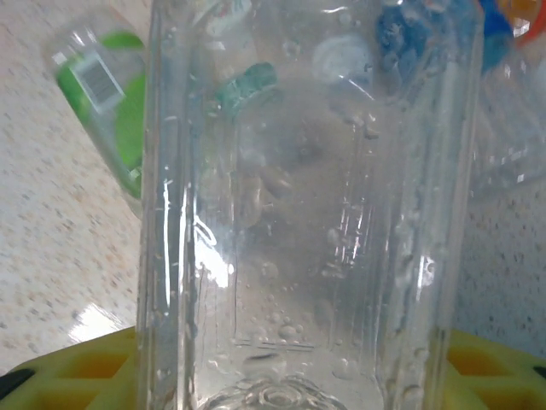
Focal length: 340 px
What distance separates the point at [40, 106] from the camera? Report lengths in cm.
23.9
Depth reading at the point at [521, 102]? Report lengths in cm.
21.4
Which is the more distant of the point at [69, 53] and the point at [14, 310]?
point at [14, 310]
